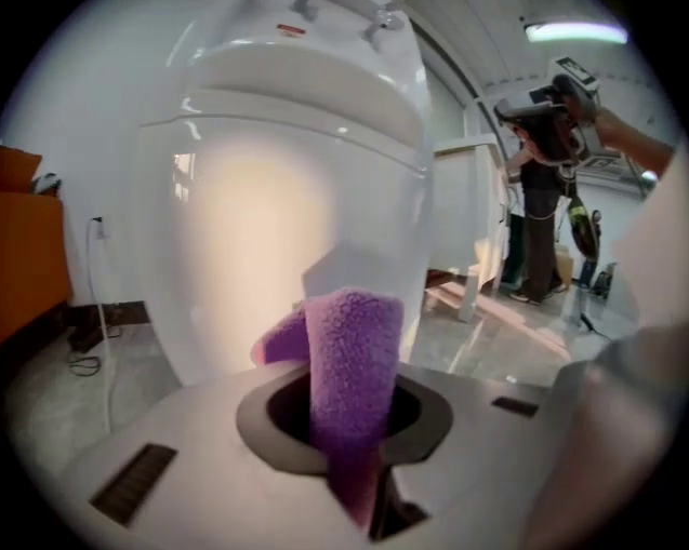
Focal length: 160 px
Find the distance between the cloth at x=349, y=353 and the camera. ~60 mm
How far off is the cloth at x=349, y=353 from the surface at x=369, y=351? ~8 mm
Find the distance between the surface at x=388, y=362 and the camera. ~62 mm
